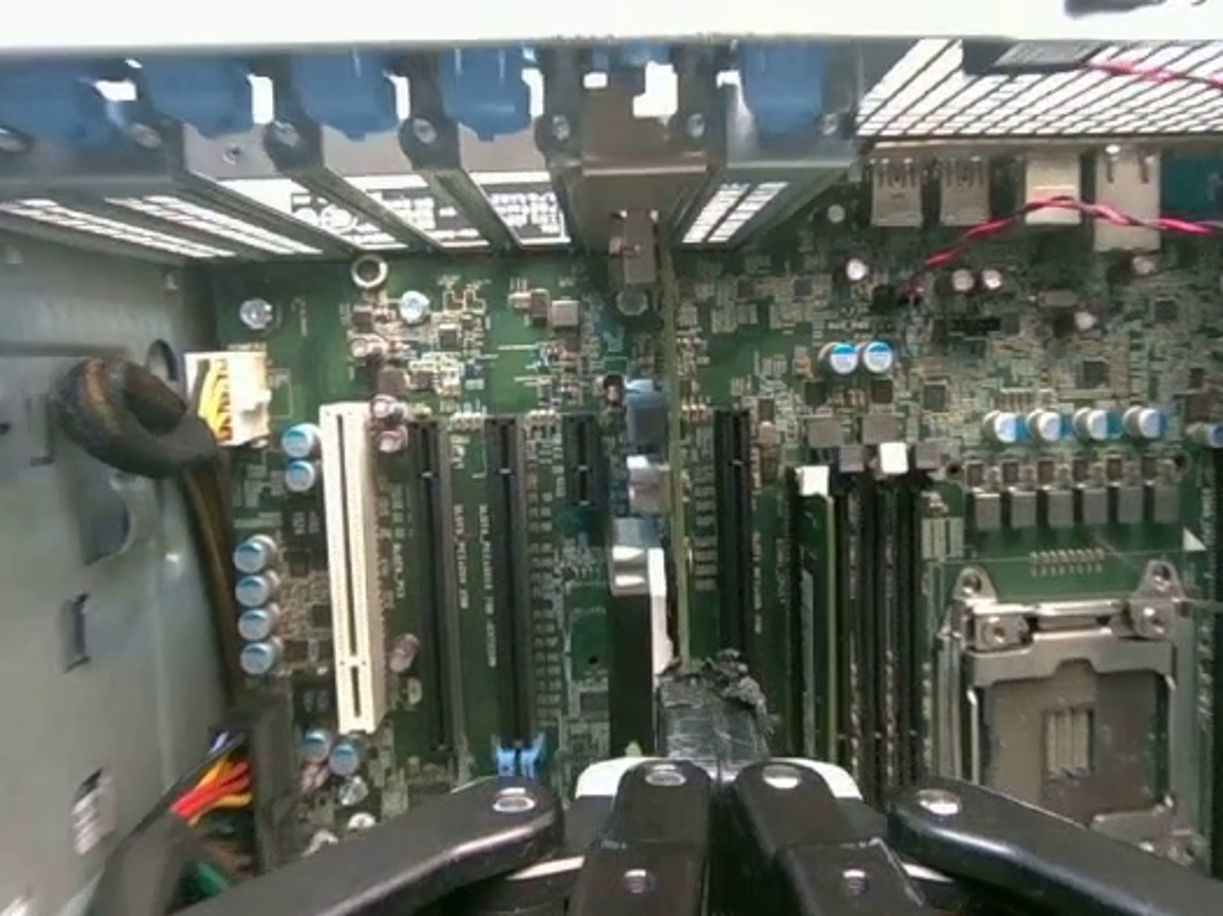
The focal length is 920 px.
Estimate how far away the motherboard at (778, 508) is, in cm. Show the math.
Real span ≈ 27.3 cm
Edge pixels: (237, 506), (1218, 511)
Span in pixels = √((1218 - 237)² + (511 - 506)²) = 981 px
Distance = focal length · real span / span in pixels = 920 · 27.3 / 981 = 25.6 cm
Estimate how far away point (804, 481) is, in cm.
23.5
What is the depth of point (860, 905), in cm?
8.0
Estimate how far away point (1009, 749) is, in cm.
25.9
